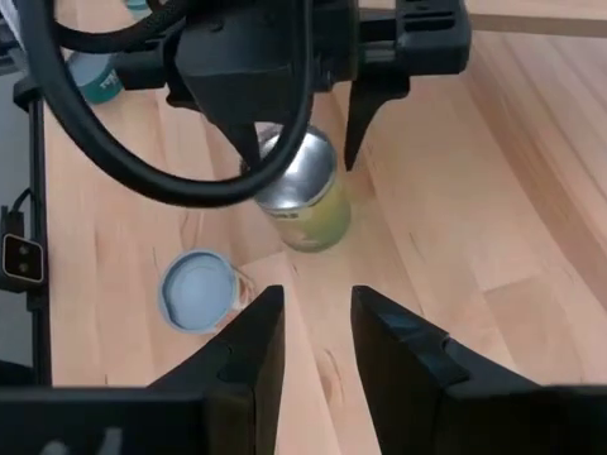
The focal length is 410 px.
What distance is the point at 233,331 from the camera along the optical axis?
0.076m

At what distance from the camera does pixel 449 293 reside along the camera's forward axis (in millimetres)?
321

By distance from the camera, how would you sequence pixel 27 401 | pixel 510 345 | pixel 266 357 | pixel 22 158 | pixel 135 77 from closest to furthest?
pixel 27 401 < pixel 266 357 < pixel 135 77 < pixel 510 345 < pixel 22 158

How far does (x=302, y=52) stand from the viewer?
0.458ft

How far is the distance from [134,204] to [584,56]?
17.31 inches

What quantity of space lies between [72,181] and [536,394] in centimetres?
49.0

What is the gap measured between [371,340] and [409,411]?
0.020 metres

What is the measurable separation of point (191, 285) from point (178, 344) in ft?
0.231

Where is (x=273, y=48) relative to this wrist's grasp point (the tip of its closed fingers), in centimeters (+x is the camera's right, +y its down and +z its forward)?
(-1.6, -8.3, 3.7)

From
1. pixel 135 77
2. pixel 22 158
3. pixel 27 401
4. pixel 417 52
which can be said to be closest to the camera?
pixel 27 401

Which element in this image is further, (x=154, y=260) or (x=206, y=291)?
(x=154, y=260)

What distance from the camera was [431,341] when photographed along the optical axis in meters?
0.074

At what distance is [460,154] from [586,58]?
140mm

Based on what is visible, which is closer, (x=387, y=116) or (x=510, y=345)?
(x=510, y=345)

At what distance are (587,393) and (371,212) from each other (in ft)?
1.061

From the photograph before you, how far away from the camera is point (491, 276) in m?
0.320

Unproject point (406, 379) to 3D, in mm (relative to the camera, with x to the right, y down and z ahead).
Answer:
(18, 26, 72)

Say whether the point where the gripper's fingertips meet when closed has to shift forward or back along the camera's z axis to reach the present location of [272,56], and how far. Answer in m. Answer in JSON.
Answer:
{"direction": "forward", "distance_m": 0.036}

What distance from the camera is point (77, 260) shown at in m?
0.400

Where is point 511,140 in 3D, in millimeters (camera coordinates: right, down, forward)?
(176, -73, 354)

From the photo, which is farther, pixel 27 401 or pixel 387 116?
pixel 387 116

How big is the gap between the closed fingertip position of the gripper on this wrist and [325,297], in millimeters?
233

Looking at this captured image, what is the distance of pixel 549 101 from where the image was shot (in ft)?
1.182

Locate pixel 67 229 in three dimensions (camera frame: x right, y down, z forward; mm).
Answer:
(-248, 2, 417)

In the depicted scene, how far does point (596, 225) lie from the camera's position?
318 millimetres

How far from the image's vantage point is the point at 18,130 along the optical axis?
52.5 centimetres

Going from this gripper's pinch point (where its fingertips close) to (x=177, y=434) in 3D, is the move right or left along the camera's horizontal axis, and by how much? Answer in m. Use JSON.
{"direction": "left", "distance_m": 0.016}
